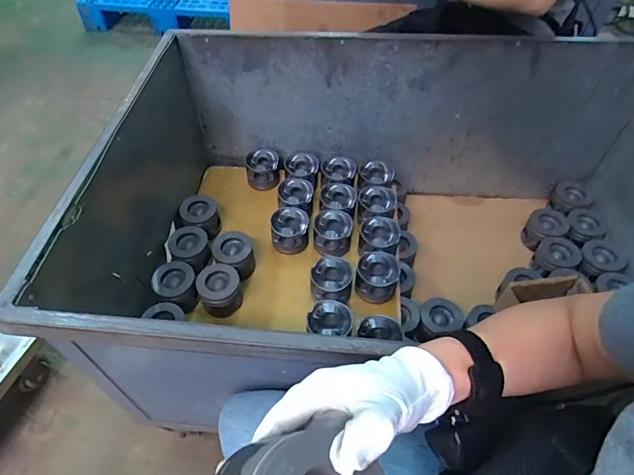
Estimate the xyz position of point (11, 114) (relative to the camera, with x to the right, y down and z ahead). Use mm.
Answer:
(-1305, -525, 1705)

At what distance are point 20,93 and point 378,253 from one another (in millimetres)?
1756

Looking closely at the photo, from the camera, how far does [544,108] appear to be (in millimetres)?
1038

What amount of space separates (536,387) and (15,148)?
184.8cm

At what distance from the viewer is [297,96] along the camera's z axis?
3.294 feet

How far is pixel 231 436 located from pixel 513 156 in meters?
0.98

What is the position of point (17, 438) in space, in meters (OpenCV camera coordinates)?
(-0.730, 0.490, 0.990)

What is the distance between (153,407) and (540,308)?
0.66m

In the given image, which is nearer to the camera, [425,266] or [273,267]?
[273,267]

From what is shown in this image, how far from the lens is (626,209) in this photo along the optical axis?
3.709ft

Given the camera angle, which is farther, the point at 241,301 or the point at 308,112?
the point at 308,112

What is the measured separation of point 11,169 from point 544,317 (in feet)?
5.67

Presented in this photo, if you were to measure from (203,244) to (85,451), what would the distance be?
1.902 feet

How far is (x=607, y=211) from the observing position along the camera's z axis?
1118mm

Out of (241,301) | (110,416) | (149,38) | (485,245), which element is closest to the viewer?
(241,301)

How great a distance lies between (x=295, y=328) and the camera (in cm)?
86.8

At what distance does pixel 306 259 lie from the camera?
1.00m

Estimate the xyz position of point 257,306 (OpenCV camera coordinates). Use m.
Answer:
(-0.129, 0.148, 0.901)

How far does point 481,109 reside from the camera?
3.344ft

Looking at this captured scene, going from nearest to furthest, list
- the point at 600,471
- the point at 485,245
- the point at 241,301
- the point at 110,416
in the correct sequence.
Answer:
1. the point at 600,471
2. the point at 241,301
3. the point at 110,416
4. the point at 485,245

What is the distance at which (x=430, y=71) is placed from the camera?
0.94 m

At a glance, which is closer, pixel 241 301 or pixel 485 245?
pixel 241 301

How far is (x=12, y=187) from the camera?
1.42 m
